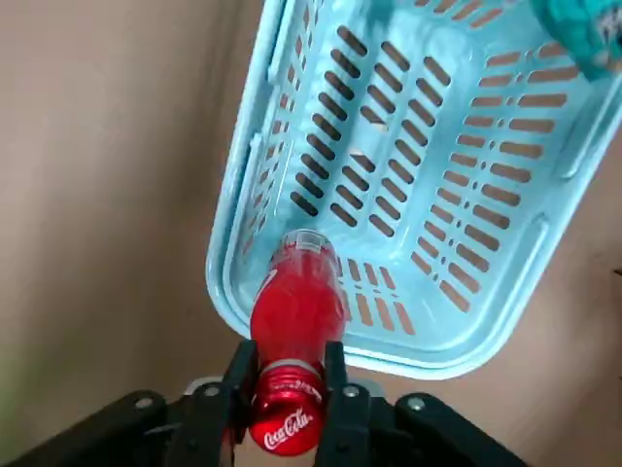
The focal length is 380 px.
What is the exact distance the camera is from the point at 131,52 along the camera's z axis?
0.375 metres

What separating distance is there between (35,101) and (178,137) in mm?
145

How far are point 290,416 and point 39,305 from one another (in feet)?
1.510

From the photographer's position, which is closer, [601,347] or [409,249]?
[409,249]

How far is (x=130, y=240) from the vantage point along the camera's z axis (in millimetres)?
432

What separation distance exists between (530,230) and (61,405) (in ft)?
1.914

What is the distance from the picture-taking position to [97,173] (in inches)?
16.06

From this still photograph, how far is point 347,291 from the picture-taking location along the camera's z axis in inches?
13.87

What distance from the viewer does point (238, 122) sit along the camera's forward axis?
23.2 cm

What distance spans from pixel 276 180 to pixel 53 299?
30.6 cm

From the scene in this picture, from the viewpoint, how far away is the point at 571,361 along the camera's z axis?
20.44 inches

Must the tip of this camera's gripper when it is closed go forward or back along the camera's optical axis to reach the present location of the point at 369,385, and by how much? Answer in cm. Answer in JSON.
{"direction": "back", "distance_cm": 3.1}

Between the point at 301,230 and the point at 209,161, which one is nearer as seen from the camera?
the point at 301,230

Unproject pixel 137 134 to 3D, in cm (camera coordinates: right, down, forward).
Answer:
(-18.6, -11.1, 39.8)

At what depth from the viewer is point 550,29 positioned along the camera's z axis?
27.4 centimetres

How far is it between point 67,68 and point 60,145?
0.078 meters

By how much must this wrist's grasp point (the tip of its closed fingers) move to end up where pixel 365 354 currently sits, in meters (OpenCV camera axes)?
(0.048, 0.036, 0.127)

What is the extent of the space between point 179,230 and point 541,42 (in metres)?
0.392

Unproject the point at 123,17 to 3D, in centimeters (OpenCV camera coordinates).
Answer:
(-18.5, -21.6, 36.5)

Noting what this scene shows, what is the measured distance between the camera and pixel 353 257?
430mm

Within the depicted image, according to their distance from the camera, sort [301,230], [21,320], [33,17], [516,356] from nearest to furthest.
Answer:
[301,230]
[33,17]
[21,320]
[516,356]

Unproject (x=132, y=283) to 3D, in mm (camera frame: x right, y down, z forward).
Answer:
(-215, 53, 448)

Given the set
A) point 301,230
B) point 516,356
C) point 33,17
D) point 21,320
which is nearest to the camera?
point 301,230

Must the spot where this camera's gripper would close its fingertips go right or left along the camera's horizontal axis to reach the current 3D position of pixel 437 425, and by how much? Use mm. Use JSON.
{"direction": "right", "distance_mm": 39}

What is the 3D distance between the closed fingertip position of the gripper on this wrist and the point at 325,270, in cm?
6.5

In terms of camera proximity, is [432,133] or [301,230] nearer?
[301,230]

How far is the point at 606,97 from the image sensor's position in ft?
0.791
